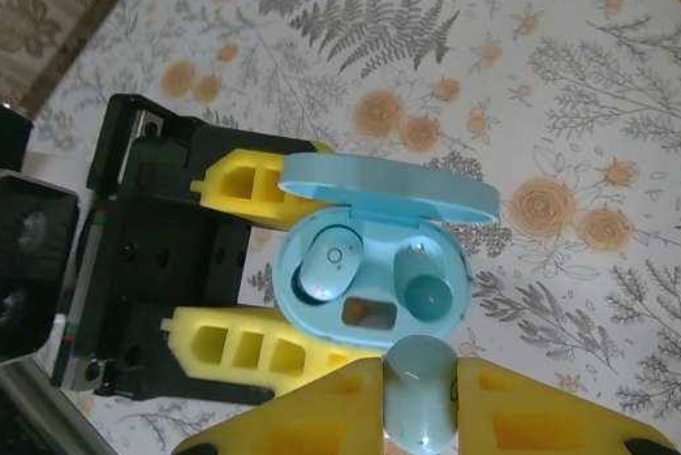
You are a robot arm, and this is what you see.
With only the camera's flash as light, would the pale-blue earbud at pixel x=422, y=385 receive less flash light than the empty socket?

no

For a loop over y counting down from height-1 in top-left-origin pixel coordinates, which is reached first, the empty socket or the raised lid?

the empty socket

